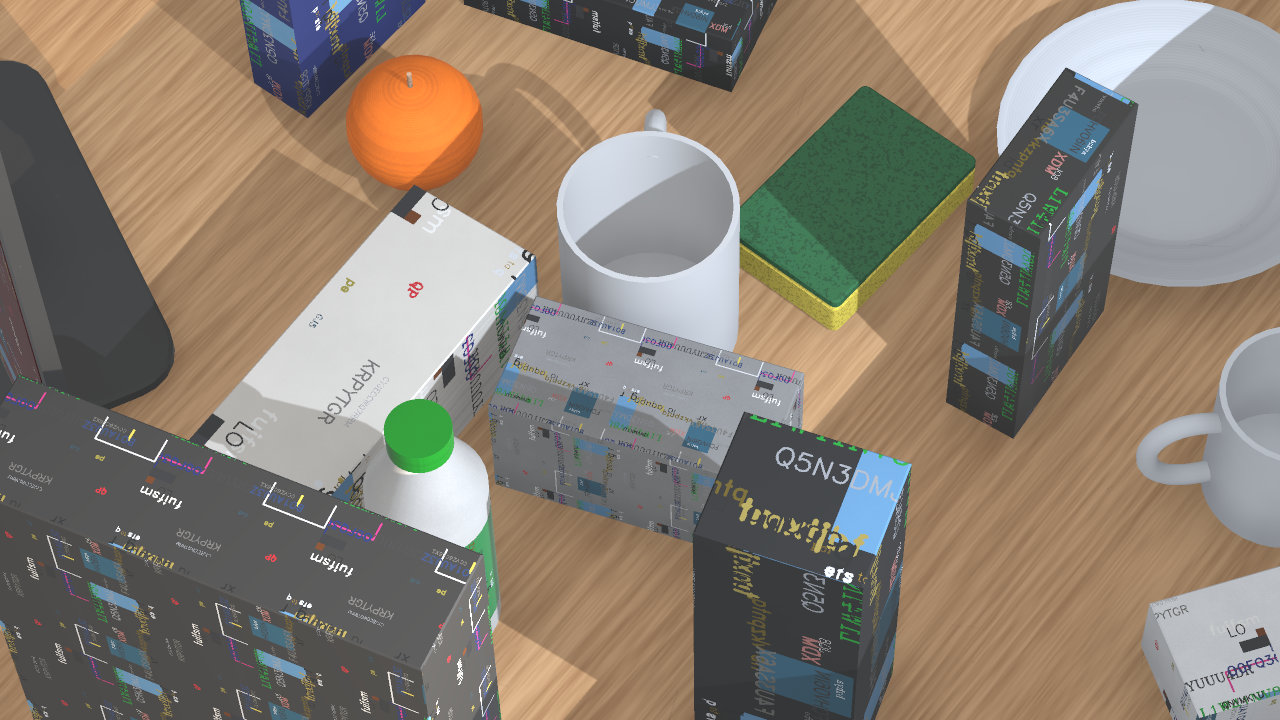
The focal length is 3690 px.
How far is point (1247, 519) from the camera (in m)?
1.74
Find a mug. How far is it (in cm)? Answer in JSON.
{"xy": [1228, 453], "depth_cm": 171.6}
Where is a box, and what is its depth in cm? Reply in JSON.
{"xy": [1039, 251], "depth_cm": 164.9}
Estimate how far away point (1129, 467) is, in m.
1.78
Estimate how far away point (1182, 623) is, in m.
1.69
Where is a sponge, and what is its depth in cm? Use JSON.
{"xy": [851, 206], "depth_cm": 182.8}
